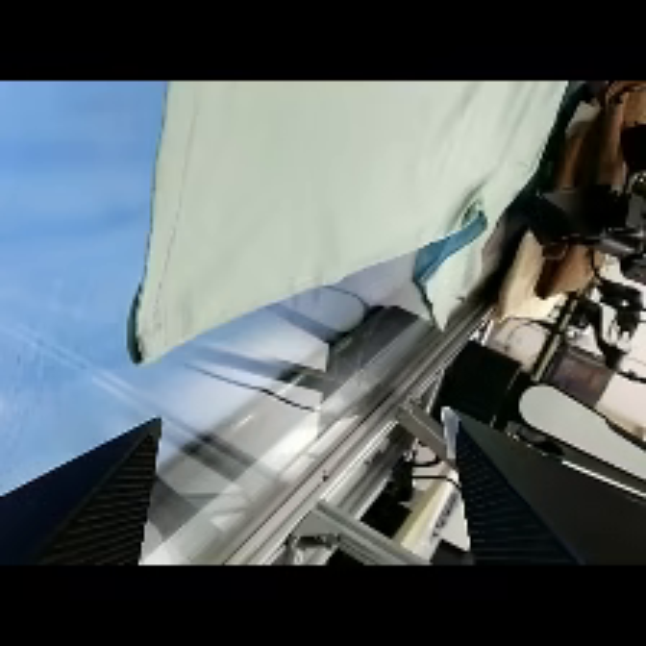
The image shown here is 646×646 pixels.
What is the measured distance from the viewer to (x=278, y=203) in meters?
0.322

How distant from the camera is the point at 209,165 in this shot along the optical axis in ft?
0.865

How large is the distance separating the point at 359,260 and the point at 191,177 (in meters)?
0.207

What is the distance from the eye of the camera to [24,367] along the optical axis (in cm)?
22.9

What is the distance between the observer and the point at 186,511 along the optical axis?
398 mm

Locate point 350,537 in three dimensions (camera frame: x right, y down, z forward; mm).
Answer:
(39, 159, 540)

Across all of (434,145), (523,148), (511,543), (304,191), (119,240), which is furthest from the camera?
(523,148)

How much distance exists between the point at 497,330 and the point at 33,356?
85.8 cm

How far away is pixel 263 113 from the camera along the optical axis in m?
0.279

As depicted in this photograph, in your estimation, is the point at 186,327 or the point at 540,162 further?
the point at 540,162

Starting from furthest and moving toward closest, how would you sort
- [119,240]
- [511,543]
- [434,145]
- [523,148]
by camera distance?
[523,148]
[434,145]
[119,240]
[511,543]

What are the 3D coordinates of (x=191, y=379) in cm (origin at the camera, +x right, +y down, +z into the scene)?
(-5.2, 2.2, 33.2)

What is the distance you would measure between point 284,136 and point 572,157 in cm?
60.0

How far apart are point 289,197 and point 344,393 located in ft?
0.856

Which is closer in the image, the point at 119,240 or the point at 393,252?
the point at 119,240

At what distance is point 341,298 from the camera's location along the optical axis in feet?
1.529

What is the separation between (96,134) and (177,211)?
0.180 ft

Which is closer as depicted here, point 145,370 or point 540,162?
point 145,370

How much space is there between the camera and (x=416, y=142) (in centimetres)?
43.8

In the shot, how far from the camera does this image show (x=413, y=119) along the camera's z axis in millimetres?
417

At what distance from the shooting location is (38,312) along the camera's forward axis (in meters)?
0.223

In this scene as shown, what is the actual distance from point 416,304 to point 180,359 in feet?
1.206

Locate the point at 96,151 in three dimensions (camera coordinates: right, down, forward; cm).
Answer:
(-6.3, -5.6, 21.2)
